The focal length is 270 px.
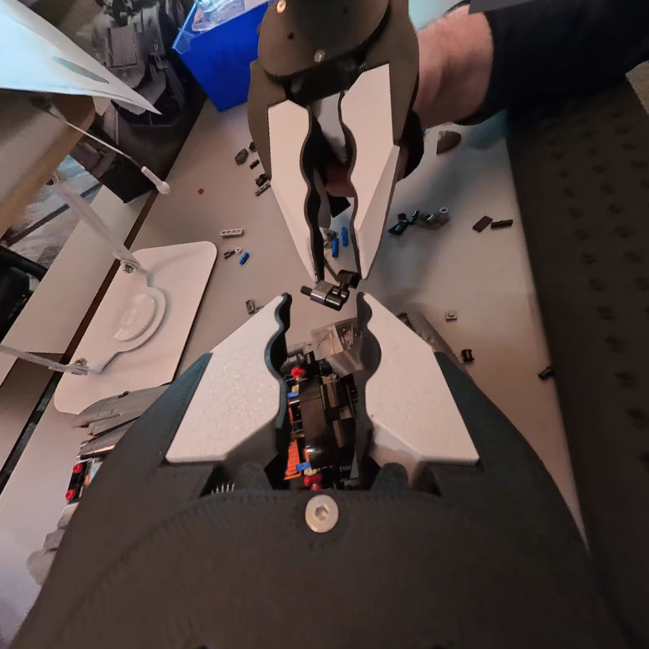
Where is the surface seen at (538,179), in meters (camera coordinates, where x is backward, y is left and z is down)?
(-0.233, -0.183, -0.124)

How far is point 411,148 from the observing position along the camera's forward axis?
15.8 centimetres

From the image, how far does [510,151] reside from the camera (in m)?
0.271

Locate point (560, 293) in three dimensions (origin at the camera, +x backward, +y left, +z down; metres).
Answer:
(-0.190, -0.165, -0.022)

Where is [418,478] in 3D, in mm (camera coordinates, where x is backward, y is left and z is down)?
(-64, -22, 36)

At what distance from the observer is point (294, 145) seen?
0.488ft

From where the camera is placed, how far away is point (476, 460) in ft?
0.202

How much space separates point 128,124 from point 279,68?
16.60 inches

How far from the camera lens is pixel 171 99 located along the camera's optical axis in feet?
1.598

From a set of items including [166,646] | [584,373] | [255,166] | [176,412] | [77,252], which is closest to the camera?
[166,646]

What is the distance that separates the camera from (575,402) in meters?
0.166

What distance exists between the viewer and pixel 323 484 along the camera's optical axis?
0.161 meters

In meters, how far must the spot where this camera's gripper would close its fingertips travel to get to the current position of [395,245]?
0.152

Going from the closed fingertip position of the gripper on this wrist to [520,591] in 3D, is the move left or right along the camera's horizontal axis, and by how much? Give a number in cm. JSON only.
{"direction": "right", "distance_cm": 2.9}

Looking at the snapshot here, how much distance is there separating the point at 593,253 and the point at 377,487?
0.238 metres

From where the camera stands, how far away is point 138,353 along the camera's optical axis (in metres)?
0.308

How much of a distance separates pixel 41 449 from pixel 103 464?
36.3 centimetres

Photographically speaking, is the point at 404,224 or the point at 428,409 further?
the point at 404,224

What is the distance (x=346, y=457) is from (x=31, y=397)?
0.413 metres

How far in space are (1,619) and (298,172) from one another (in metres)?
0.424

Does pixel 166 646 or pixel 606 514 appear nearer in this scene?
pixel 166 646

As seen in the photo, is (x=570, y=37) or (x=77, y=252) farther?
(x=77, y=252)

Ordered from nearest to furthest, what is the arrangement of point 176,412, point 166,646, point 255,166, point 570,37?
1. point 166,646
2. point 176,412
3. point 570,37
4. point 255,166

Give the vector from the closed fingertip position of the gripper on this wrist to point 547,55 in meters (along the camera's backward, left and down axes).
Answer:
(-0.059, -0.172, -0.193)

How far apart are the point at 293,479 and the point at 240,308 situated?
0.178m

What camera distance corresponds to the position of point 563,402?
17.3 cm

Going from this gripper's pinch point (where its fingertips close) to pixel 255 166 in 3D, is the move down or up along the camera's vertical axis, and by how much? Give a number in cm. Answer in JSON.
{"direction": "up", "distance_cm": 21.9}
